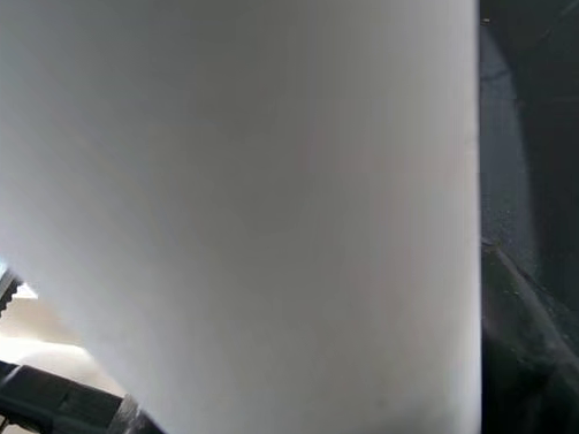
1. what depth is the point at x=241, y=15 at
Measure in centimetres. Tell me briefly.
Measured from the camera, the point at x=241, y=15 is 4.1 centimetres away.
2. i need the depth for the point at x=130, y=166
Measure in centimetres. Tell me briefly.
The distance between the lens and the point at x=130, y=166 is 4.6 centimetres.
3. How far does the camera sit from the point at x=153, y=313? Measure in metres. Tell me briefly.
The point at x=153, y=313 appears at a camera distance of 0.055 metres.
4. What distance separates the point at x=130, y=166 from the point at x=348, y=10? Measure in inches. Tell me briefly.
The distance from the point at x=130, y=166 to the point at x=348, y=10 is 1.0 inches.
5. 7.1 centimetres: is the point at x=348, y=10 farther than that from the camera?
no
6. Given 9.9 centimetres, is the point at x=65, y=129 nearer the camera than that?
yes
